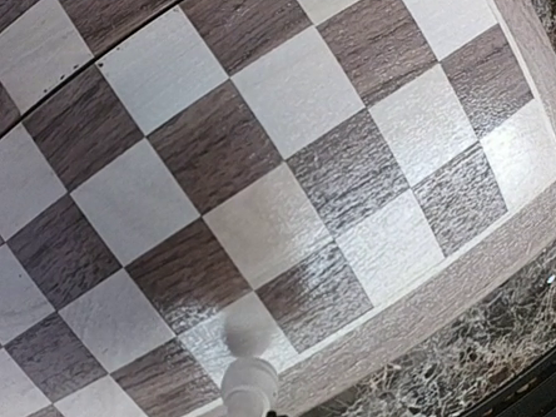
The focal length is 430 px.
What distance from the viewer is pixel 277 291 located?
138mm

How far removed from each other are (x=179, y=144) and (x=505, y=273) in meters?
0.127

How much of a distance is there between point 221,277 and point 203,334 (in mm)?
22

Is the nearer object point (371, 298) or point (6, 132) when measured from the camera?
point (6, 132)

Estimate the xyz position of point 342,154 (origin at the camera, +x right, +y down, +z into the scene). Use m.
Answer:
(0.020, -0.017, 0.132)

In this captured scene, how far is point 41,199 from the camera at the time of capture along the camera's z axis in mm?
122

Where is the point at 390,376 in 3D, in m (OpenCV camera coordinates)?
(0.052, 0.075, 0.180)

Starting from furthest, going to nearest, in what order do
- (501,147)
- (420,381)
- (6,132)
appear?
(420,381), (501,147), (6,132)

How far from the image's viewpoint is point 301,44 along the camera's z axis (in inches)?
4.84

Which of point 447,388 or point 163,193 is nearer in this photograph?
point 163,193

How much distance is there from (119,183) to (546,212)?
15.5cm

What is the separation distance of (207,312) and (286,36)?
9.0cm

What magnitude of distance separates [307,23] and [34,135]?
3.60 inches

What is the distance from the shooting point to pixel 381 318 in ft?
0.478

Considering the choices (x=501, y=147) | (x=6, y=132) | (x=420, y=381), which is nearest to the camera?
(x=6, y=132)

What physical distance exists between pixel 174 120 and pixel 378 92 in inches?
2.49

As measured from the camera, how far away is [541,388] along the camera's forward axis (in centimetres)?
19.7

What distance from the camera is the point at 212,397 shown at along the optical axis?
145 millimetres

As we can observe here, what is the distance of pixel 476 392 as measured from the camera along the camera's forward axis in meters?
0.190

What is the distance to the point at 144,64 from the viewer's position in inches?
4.66

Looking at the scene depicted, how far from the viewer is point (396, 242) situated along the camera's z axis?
140 millimetres

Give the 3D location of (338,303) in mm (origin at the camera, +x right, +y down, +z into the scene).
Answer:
(21, 32, 142)

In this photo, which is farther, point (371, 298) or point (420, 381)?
point (420, 381)
